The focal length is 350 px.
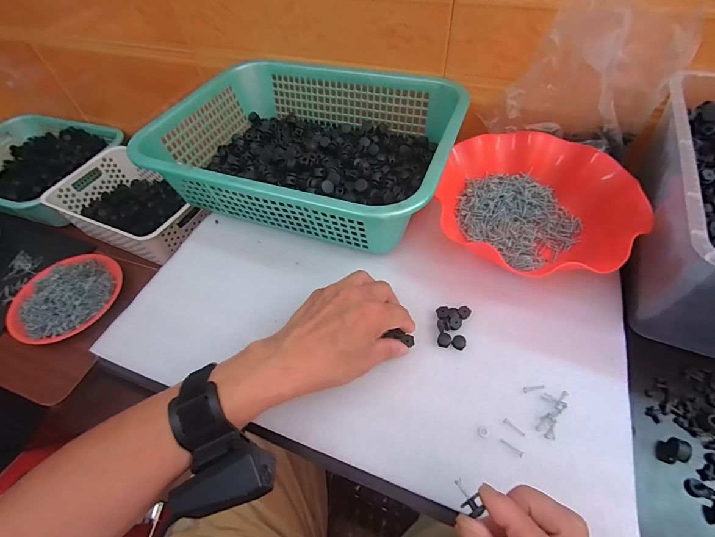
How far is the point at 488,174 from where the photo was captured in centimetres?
46.9

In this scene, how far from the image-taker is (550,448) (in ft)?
0.959

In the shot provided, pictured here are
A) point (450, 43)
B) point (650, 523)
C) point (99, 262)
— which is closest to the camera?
point (650, 523)

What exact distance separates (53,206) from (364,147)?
2.264 feet

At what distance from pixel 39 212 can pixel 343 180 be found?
741mm

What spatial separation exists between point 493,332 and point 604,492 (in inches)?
5.87

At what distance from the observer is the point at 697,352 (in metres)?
0.344

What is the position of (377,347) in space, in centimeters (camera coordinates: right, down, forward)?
(1.8, 7.0, 31.1)

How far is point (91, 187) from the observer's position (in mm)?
796

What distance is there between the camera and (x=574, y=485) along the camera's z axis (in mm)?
277

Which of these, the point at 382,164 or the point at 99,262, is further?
the point at 99,262

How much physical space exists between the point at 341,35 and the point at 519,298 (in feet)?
1.457

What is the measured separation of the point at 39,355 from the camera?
605 mm

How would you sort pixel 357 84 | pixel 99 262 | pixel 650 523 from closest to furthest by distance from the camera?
pixel 650 523, pixel 357 84, pixel 99 262

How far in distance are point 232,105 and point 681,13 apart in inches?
22.95

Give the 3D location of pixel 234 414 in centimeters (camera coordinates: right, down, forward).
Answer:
(-9.0, 10.6, 25.4)

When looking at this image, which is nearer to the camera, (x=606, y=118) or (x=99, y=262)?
(x=606, y=118)

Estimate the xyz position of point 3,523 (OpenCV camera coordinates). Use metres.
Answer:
(-0.228, 0.164, 0.224)

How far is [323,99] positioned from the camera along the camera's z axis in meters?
0.578

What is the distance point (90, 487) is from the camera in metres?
0.236

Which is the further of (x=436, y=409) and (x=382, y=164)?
(x=382, y=164)

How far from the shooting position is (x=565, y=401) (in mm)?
313

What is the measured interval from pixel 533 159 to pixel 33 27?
124.0 cm
